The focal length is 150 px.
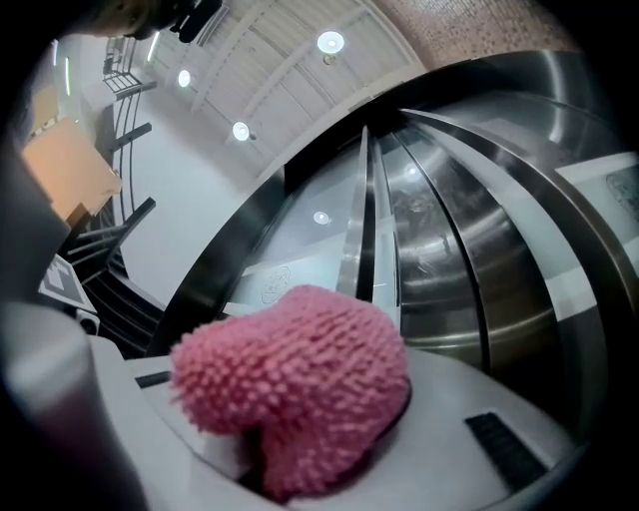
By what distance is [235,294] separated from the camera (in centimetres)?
62.7

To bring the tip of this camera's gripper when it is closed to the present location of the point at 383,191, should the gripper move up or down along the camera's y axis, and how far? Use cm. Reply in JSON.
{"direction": "up", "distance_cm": 21.2}

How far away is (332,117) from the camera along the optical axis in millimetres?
2847

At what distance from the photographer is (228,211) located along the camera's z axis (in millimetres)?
3827

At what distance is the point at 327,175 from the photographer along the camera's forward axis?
834mm

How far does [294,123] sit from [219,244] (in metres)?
4.455

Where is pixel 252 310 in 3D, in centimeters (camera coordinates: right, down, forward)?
(-20.9, 17.7, 43.6)

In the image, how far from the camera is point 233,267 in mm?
777

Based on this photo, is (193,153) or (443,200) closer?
(443,200)

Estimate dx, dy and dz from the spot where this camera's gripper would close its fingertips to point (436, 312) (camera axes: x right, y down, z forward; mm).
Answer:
(137, 11, 29)

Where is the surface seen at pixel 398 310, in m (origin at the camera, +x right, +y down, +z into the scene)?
(0.099, 0.070, 0.168)

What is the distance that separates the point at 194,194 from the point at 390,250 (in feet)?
15.624

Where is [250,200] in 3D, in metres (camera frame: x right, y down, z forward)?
(-0.472, -0.377, 0.953)

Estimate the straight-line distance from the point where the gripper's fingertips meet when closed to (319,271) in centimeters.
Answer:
23.4

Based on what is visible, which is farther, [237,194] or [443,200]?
[237,194]

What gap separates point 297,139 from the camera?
3.508 metres

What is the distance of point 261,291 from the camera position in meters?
0.476

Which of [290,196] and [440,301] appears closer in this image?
[440,301]

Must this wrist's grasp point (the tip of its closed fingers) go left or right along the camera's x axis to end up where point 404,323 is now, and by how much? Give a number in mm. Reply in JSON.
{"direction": "right", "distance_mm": 107}

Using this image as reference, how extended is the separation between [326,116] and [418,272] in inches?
170.46

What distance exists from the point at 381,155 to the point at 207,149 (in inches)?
219.80

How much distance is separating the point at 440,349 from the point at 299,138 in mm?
4715

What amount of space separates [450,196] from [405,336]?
24.3 centimetres

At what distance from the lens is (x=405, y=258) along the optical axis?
8.02 inches

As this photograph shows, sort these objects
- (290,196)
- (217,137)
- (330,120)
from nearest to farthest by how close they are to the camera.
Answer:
1. (290,196)
2. (330,120)
3. (217,137)

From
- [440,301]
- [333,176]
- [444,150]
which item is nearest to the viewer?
[440,301]

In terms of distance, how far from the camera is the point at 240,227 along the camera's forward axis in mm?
861
